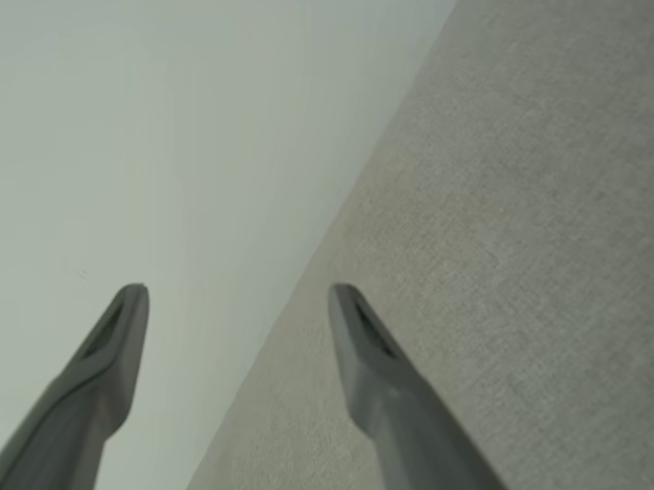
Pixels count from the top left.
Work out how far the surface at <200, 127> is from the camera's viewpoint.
about 59.2 cm
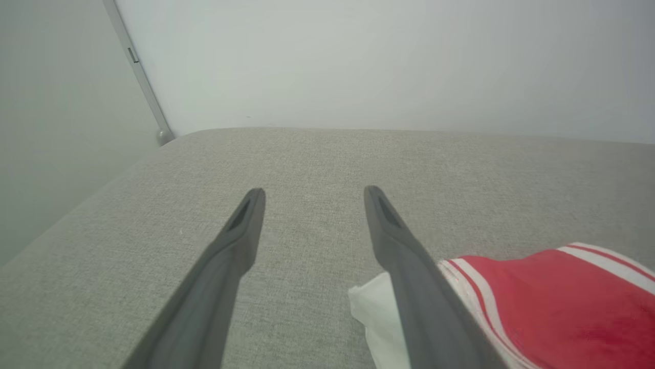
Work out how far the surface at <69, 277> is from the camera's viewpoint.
about 20.6 cm
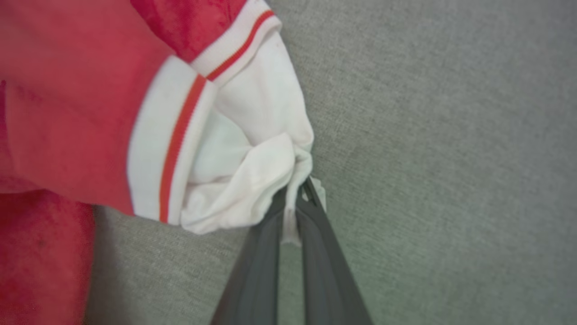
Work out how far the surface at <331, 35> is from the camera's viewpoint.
about 10.8 cm
